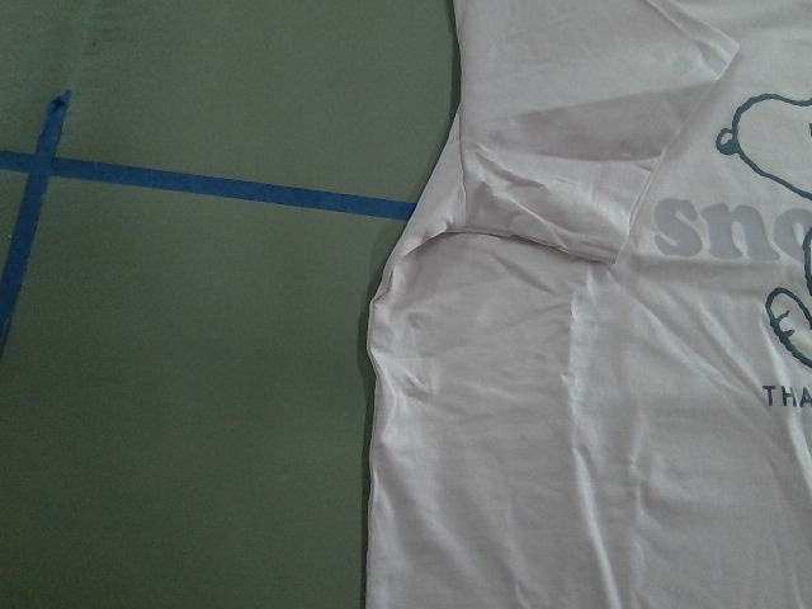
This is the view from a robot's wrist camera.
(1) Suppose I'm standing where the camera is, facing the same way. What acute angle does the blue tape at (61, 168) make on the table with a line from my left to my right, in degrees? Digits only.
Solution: 6
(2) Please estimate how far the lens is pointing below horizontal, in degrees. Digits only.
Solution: 76
